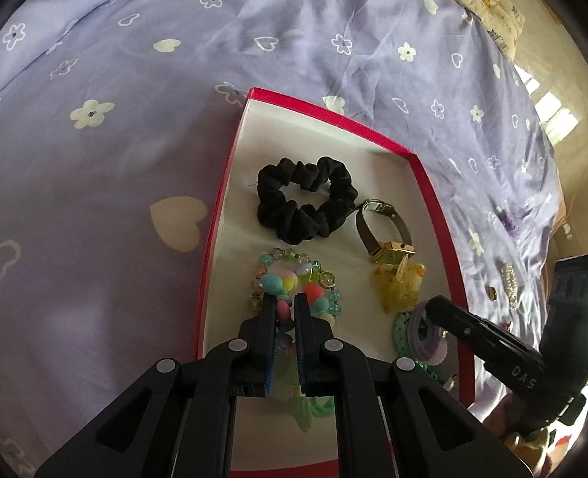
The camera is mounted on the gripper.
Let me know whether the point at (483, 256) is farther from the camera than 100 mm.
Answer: yes
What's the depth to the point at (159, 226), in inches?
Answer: 4.8 in
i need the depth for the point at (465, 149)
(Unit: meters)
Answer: 0.404 m
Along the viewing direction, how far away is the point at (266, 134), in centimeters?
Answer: 19.5 cm
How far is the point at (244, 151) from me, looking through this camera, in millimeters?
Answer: 176 mm
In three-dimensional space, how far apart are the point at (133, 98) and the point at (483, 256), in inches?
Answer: 18.8 in
